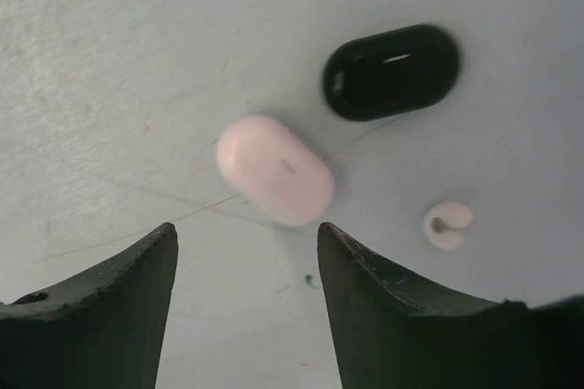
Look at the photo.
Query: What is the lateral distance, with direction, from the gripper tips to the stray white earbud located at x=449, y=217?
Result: right by 11.7 cm
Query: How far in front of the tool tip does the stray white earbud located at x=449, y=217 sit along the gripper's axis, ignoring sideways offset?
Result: 3.8 cm
